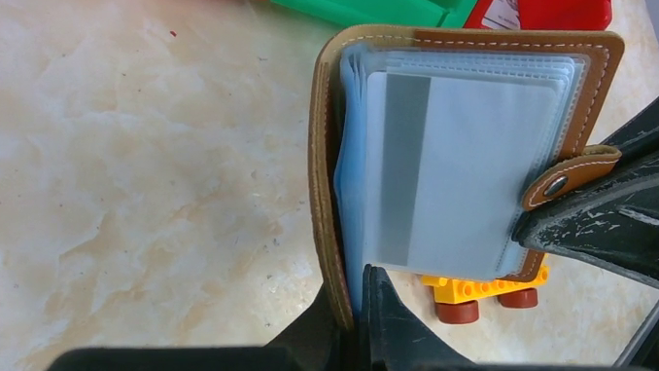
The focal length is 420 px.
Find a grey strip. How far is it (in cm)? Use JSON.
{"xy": [408, 87], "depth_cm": 11.4}
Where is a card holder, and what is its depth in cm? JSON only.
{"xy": [594, 45], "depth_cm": 11.1}
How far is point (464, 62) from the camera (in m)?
0.11
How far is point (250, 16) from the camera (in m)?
0.24
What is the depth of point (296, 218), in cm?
24.4
